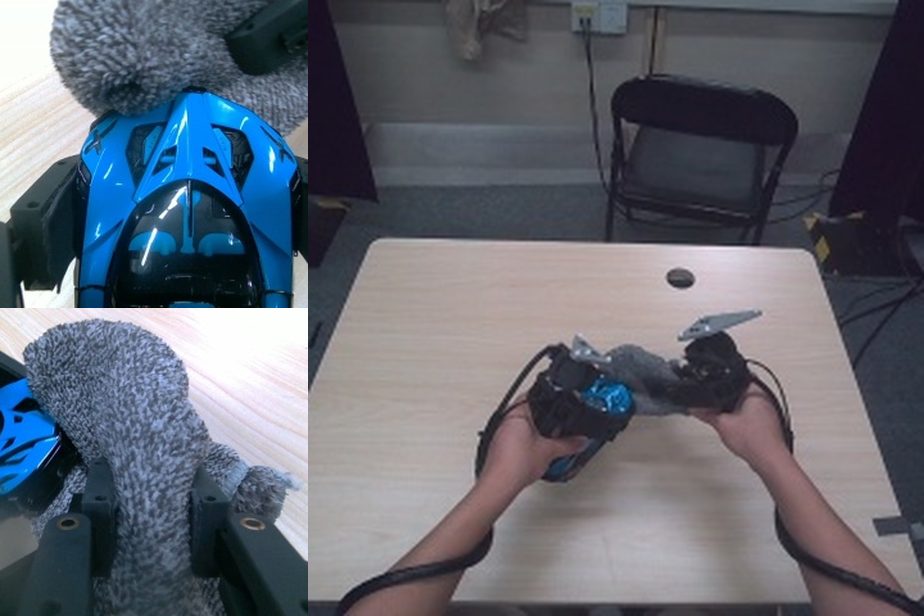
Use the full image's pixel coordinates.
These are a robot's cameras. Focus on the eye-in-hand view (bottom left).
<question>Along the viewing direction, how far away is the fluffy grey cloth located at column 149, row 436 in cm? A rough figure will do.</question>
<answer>8 cm.</answer>
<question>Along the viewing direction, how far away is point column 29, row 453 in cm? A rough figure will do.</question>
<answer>11 cm.</answer>
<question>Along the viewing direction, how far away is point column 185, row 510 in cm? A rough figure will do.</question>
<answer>8 cm.</answer>
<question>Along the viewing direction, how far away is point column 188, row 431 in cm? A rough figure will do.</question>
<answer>8 cm.</answer>
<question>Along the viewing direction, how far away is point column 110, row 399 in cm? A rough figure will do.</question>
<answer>9 cm.</answer>
